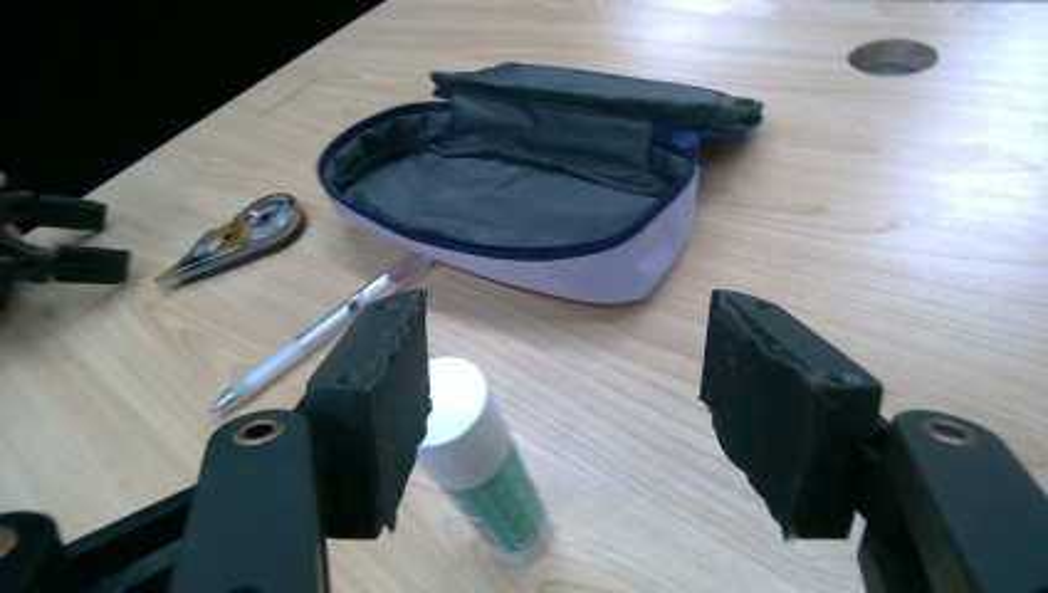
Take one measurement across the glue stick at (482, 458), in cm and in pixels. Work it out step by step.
Actual span: about 2.2 cm
Edges: (437, 480), (513, 445)
Span in the image = sqrt((513 - 437)^2 + (480 - 445)^2) = 84 px
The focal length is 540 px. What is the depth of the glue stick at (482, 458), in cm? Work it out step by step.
Distance = focal length * actual span / span in the image = 540 * 2.2 / 84 = 14.1 cm
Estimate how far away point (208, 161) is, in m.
0.470
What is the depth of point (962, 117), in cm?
29.6
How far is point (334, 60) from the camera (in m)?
0.564
